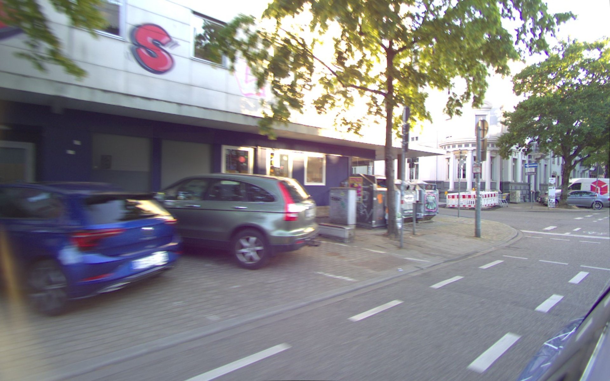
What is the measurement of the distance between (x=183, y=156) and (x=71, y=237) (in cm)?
849

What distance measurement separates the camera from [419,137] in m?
31.1

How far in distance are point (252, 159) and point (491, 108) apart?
24.3 meters

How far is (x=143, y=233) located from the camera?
4.12 metres

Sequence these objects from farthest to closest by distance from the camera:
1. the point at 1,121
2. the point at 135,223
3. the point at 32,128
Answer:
the point at 32,128 → the point at 1,121 → the point at 135,223

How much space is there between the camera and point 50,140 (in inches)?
306

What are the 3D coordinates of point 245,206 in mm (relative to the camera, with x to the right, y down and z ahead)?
(-1008, 337, 5718)

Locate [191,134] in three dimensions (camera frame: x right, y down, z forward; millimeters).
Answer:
(-3488, -1594, 10012)

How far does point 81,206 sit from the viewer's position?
3.72m

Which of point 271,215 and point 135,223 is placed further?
point 271,215

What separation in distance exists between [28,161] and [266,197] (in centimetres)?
765

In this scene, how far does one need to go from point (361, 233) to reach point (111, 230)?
6769 millimetres

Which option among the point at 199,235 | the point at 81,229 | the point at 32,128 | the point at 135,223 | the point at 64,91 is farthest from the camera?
the point at 32,128

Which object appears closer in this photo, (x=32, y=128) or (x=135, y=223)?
(x=135, y=223)

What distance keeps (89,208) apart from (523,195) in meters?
34.7

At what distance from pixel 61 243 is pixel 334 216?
6566mm

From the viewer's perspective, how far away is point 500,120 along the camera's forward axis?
27200mm

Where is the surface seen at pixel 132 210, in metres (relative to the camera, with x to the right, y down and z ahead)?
(-2.32, 0.31, 4.36)

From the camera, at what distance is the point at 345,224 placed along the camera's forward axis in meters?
8.44

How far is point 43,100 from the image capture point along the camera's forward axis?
7.29m

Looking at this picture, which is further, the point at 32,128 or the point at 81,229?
the point at 32,128

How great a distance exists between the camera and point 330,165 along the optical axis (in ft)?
45.8

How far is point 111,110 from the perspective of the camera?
841cm
